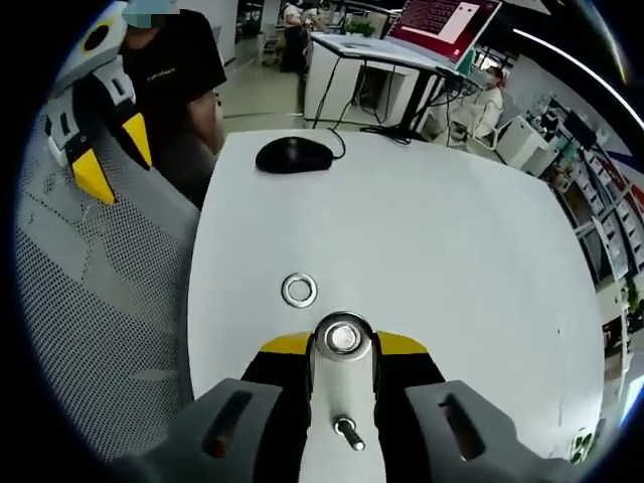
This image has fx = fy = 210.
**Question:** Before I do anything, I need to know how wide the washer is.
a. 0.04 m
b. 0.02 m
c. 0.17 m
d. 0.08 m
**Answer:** a

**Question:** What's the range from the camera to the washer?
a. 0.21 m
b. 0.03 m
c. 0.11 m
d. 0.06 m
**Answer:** a

